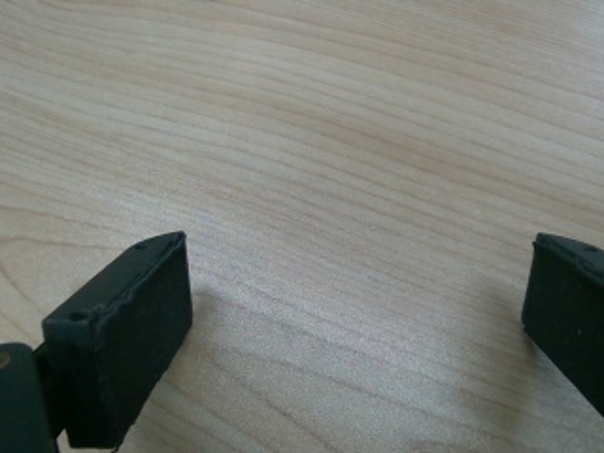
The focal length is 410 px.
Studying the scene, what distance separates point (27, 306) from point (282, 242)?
71mm

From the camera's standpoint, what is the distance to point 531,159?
13.3 cm

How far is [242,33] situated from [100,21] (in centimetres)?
5.6

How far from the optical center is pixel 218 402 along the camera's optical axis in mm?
102

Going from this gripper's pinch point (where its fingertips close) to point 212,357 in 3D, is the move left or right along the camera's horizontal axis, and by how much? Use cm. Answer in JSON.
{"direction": "left", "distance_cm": 3.7}

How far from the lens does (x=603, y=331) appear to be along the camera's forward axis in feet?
0.22

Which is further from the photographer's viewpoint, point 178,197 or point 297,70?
point 297,70

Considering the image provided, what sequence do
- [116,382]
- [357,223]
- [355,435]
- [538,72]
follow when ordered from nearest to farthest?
[116,382]
[355,435]
[357,223]
[538,72]

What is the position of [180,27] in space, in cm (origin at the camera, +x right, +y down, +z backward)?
(-4.8, -7.8, -16.3)

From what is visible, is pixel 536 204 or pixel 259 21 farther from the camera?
pixel 259 21

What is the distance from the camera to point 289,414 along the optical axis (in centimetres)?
10.0

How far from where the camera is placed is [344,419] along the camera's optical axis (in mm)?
99

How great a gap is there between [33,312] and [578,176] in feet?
0.55

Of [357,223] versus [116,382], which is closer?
[116,382]

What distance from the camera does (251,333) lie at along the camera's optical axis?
0.11 metres

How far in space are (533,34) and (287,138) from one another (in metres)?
0.11

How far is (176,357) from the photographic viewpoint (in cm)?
10.6

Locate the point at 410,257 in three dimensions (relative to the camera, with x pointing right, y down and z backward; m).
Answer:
(0.032, 0.009, -0.118)

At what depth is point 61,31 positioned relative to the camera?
0.16 metres

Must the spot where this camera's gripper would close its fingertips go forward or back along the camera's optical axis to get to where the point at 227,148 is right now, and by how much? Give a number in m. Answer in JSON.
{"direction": "forward", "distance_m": 0.024}

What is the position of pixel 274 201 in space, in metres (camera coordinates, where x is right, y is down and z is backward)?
(-0.008, -0.008, -0.127)

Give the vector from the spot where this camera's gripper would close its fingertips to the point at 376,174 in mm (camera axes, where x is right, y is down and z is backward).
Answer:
(10, -23, -19)

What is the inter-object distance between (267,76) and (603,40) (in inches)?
5.36

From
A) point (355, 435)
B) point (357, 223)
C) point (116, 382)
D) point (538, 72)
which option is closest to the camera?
point (116, 382)

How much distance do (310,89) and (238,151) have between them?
0.120ft

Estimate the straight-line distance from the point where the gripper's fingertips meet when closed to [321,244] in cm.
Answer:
1.2

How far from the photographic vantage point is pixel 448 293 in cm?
11.3
